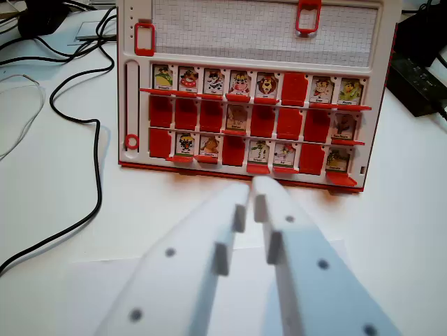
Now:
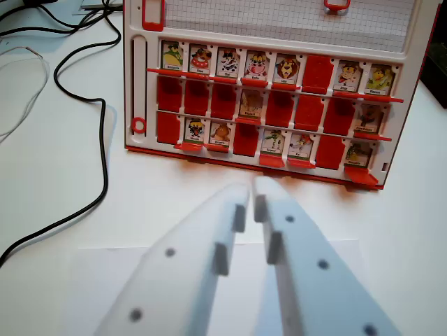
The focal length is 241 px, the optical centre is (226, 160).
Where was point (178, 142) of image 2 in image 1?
[169, 156]
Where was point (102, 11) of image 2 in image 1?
[96, 41]
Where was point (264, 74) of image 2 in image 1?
[247, 91]
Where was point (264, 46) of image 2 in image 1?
[245, 66]
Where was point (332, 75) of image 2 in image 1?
[307, 90]
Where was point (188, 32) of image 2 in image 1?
[176, 56]
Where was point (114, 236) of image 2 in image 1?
[108, 249]
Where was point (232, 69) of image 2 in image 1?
[218, 87]
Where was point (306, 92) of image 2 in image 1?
[286, 105]
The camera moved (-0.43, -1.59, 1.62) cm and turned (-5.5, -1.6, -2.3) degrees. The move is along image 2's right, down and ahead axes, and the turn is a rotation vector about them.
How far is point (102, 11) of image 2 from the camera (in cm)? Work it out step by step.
Same point in image 1: (96, 41)
Lens distortion: small
Without the rotation = (96, 41) rotated by (5.5, 1.6, 2.3) degrees = (103, 7)
Disparity in y = 7 − 11 = -4 px, too small to triangulate
Depth by eye ≈ 46.3 cm
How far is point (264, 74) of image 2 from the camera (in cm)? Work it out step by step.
Same point in image 1: (247, 91)
Lens distortion: small
Without the rotation = (247, 91) rotated by (5.5, 1.6, 2.3) degrees = (258, 66)
Disparity in y = 66 − 74 = -8 px, too small to triangulate
Depth by eye ≈ 26.2 cm
